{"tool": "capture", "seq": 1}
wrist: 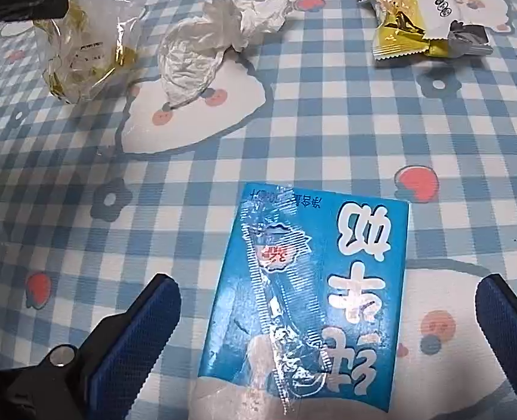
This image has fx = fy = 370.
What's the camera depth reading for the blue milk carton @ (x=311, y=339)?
11.5 cm
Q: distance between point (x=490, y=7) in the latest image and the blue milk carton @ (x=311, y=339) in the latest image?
30.8 cm
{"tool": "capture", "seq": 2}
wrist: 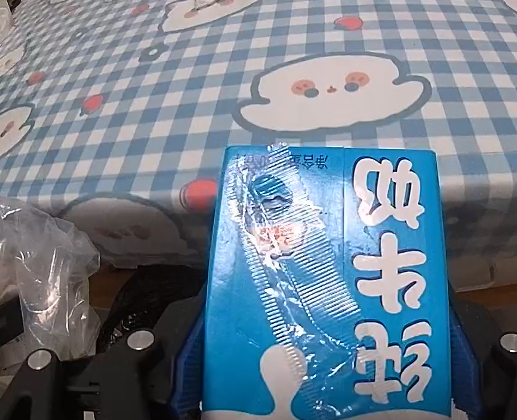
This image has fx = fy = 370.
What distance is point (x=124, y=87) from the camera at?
28.4 cm
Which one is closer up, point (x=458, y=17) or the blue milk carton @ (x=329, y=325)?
the blue milk carton @ (x=329, y=325)
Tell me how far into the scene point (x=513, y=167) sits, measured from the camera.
16.8 cm
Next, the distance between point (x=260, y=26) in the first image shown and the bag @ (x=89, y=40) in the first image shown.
12.1 cm
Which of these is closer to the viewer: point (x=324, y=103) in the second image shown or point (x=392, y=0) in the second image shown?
point (x=324, y=103) in the second image shown
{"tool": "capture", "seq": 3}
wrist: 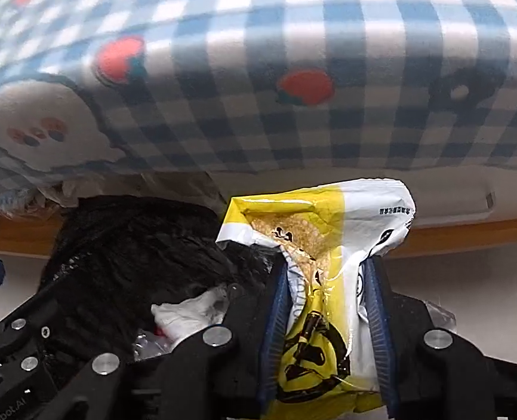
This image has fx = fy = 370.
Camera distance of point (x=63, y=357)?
32.2 cm
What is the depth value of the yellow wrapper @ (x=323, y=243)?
12.0 cm
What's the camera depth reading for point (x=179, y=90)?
14.5 cm
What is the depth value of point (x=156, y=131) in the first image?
22.8 cm
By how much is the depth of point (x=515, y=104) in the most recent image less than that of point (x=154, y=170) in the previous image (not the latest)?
9.5 cm
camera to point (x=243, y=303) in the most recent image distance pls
9.4 cm
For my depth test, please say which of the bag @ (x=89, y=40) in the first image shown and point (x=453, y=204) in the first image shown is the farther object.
the bag @ (x=89, y=40) in the first image shown
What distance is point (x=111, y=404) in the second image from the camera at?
6.1 cm
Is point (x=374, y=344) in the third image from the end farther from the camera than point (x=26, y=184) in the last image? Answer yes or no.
no
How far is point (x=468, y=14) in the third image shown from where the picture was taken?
11.4 cm
